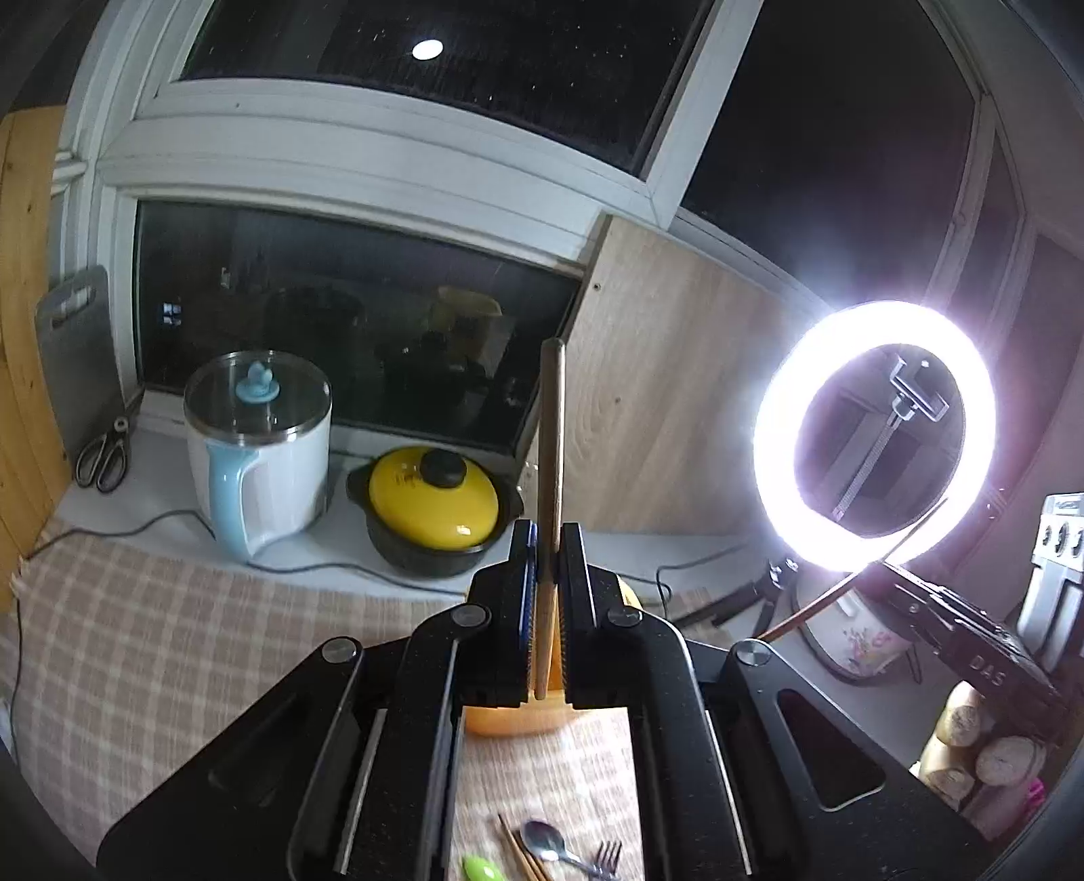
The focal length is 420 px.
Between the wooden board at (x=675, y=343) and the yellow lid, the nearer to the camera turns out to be the yellow lid.
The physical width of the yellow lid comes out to 141 millimetres.
